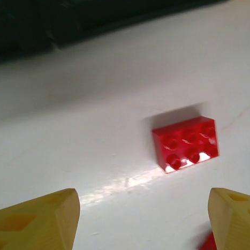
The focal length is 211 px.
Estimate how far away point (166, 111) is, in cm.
17.3
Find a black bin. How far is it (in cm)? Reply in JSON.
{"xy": [75, 19], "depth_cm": 10.7}
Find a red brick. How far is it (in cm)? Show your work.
Location: (186, 144)
Edges: (180, 121), (193, 164)
Size in pixels = √((193 − 180)² + (164 − 121)²) = 45 px
True size ≈ 3.6 cm
Depth = focal length × true size ÷ size in pixels = 211 × 3.6 ÷ 45 = 16.9 cm
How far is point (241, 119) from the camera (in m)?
0.195
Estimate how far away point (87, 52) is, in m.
0.149
